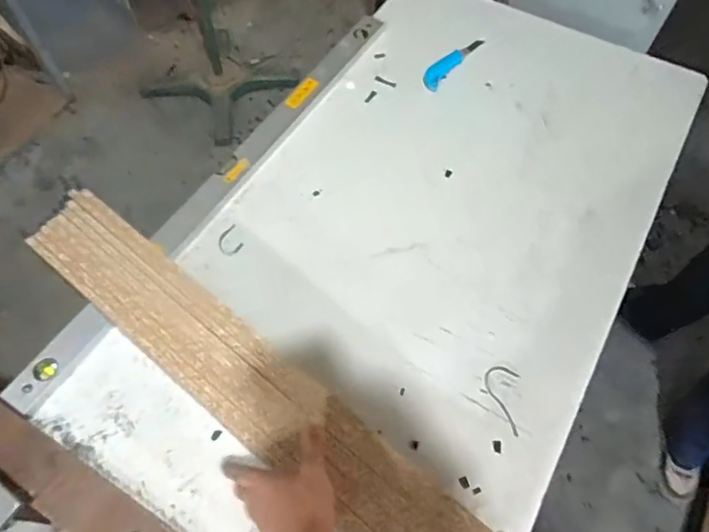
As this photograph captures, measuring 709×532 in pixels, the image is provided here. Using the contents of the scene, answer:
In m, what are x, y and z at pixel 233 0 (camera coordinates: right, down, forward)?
(-0.531, -1.162, 2.309)

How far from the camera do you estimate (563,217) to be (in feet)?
3.041

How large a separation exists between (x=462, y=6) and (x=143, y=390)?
3.284ft

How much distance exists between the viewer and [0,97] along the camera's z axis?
190.6 centimetres

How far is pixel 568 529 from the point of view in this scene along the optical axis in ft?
4.469

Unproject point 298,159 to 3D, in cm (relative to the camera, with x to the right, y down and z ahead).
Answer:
(-10.3, -19.6, 97.0)

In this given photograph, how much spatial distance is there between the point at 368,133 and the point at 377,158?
2.30 inches

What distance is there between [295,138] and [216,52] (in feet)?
3.948

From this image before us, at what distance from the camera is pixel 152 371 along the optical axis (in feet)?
2.489

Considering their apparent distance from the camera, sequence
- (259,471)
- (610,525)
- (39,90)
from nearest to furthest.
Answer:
(259,471)
(610,525)
(39,90)

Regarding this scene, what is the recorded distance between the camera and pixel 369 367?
2.627 ft

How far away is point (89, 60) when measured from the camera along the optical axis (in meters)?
2.032

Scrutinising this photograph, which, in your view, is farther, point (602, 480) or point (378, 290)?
point (602, 480)

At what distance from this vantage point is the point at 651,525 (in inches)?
53.91

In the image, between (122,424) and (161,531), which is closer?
(161,531)

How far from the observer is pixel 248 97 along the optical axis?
2077 mm

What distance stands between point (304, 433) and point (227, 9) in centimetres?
220.0

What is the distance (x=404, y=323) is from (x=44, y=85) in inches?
71.76

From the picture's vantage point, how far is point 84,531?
648mm

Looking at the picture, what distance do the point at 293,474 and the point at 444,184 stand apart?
58.7 centimetres

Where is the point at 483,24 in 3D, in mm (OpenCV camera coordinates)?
(277, -518, 1133)

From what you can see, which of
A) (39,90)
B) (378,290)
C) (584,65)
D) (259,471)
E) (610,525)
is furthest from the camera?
(39,90)

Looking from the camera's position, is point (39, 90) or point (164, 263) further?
point (39, 90)
